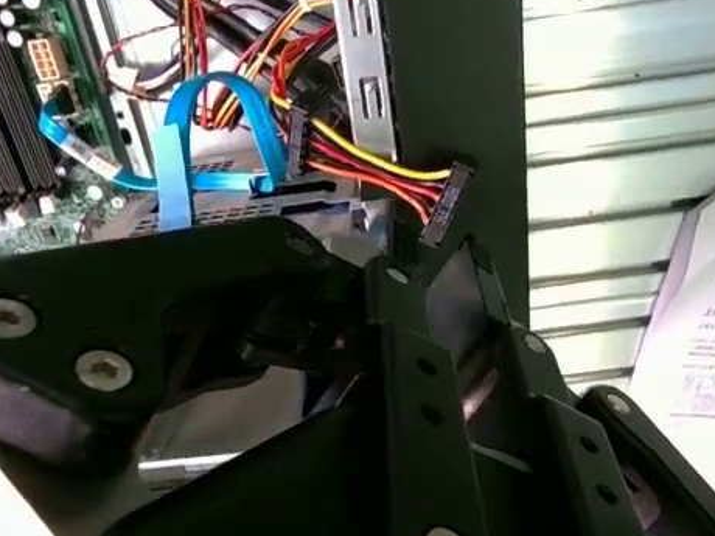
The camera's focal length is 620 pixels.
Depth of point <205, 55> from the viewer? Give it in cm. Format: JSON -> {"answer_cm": 26.1}
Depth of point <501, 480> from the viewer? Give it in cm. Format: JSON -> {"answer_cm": 8.7}
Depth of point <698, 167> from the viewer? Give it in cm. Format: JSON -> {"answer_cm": 34.9}
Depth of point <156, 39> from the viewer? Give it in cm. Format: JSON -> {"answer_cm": 31.8}
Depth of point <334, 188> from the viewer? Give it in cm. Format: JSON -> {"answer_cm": 26.3}
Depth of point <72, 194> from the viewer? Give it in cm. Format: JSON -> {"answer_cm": 34.5}
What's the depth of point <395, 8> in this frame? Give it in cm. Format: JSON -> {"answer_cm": 15.8}
